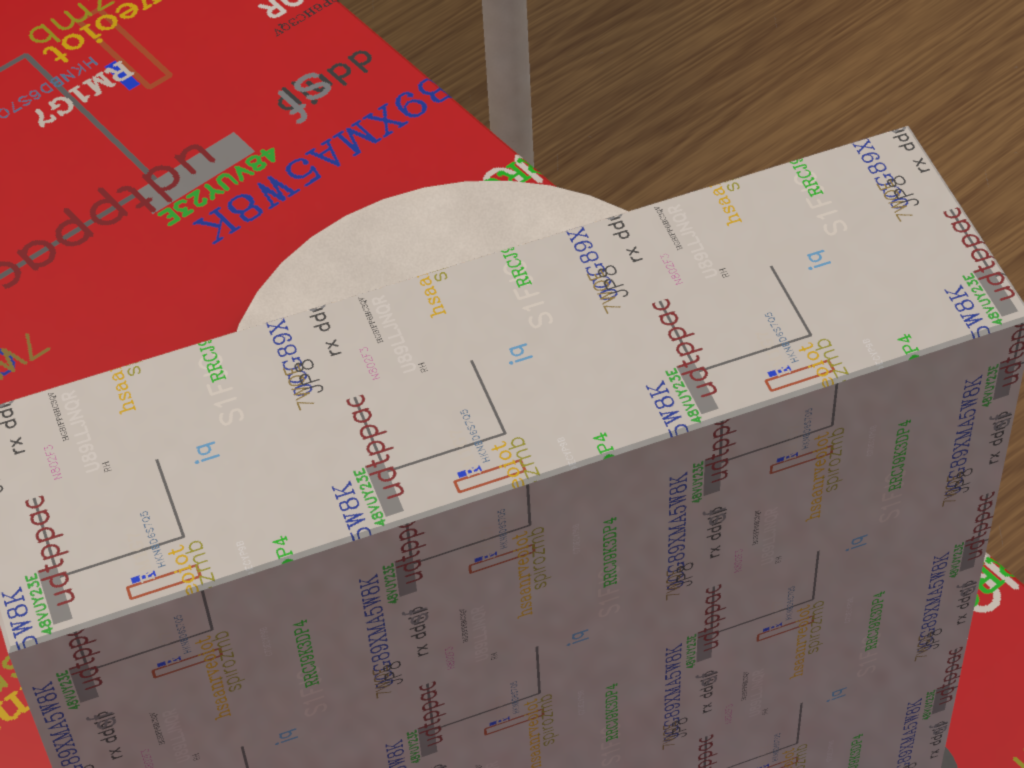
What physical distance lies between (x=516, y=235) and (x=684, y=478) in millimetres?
427

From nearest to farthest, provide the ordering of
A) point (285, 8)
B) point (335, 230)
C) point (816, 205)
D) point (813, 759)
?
point (816, 205)
point (813, 759)
point (335, 230)
point (285, 8)

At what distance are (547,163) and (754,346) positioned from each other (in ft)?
4.41

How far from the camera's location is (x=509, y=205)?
2.956ft

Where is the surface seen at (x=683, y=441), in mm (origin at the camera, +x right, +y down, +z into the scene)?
(33, 11, 468)

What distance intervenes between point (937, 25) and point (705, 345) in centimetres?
146.1

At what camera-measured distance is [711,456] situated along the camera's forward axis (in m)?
0.48

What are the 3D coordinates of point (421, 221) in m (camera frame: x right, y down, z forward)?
(-0.033, -0.060, 0.900)

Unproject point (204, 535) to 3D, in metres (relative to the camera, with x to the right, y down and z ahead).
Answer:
(-0.057, 0.028, 0.455)

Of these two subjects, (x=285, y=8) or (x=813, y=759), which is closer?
(x=813, y=759)

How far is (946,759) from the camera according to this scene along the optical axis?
72.6 cm

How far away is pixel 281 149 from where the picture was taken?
0.95m

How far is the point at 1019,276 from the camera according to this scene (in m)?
1.73

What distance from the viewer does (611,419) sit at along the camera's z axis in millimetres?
468

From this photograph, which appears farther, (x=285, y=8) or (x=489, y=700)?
(x=285, y=8)

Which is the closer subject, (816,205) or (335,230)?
(816,205)

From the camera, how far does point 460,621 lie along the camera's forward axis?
48.9 cm

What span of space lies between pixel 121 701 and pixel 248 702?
0.03 meters

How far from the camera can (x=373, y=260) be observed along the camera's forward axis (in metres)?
0.89

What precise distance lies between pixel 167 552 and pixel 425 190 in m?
0.46

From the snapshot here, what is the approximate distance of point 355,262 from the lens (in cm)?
89.1

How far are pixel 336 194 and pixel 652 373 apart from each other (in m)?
0.47

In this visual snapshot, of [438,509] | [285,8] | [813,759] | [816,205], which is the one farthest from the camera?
[285,8]
